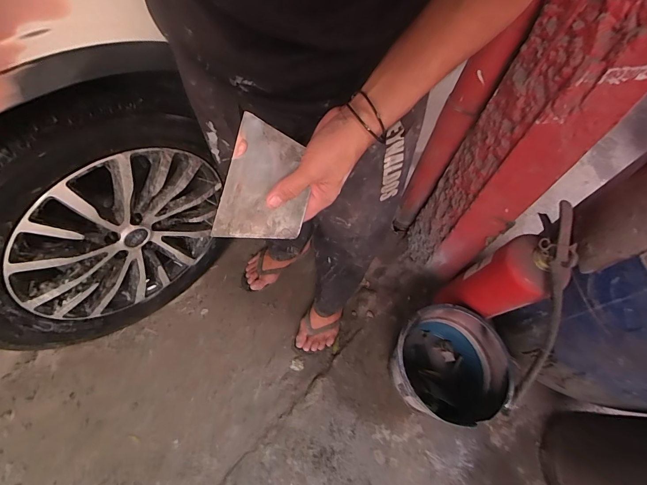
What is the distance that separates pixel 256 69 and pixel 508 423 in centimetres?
87.4

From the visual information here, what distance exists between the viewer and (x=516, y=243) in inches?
25.71

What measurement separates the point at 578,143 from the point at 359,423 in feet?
2.389

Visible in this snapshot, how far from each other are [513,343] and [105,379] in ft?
3.454

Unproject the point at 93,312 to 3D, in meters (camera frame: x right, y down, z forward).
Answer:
(-0.553, 0.169, 0.802)

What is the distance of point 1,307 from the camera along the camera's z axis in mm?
606

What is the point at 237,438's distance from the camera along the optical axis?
819 mm

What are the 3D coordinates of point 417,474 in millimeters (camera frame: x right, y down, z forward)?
(211, 518, 745)

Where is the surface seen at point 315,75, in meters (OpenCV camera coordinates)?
(-0.008, -0.178, 0.354)

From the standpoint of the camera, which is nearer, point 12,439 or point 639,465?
point 639,465

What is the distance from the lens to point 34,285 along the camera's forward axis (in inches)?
26.21

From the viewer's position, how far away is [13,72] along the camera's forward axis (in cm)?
39.6

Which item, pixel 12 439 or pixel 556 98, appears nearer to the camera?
pixel 556 98

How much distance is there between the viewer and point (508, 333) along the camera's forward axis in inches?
32.47

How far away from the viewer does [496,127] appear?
0.621m

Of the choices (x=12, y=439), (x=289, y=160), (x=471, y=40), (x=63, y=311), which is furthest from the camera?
(x=12, y=439)

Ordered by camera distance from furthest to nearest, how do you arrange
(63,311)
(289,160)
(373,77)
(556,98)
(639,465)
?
1. (63,311)
2. (639,465)
3. (556,98)
4. (289,160)
5. (373,77)

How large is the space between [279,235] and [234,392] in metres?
0.670

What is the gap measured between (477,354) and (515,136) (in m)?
0.479

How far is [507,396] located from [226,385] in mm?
672

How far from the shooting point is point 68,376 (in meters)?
0.898

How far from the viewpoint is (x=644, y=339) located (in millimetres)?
488

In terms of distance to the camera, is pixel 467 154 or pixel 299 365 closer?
pixel 467 154
